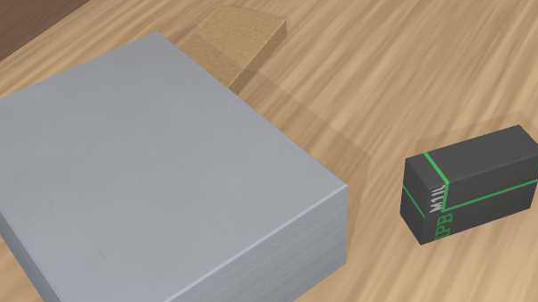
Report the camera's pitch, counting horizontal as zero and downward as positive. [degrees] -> 44 degrees
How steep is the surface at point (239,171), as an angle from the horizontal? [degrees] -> 0 degrees
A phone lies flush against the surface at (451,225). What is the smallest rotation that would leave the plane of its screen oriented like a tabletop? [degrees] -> 90 degrees
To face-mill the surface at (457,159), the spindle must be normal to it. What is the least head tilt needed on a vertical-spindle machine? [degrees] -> 0 degrees
